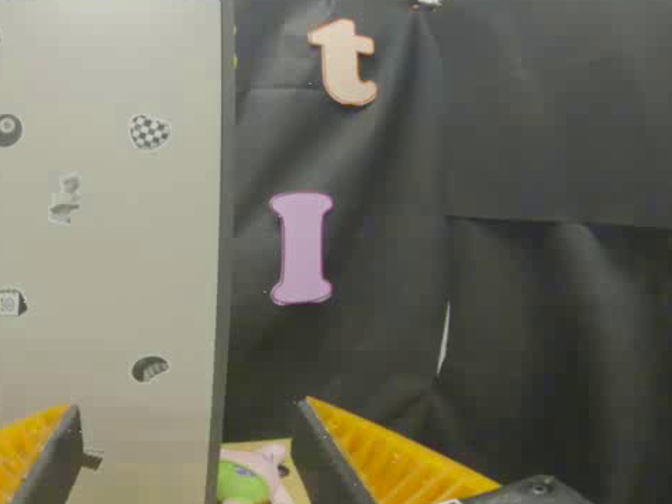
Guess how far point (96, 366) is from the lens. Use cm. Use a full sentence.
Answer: Point (96, 366) is at a depth of 46.5 cm.
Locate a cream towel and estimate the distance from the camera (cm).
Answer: I can't tell, because I don't see any cream towel.
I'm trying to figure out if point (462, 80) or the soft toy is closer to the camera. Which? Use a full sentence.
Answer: Of the two, point (462, 80) and the soft toy, the one nearest the camera is the soft toy.
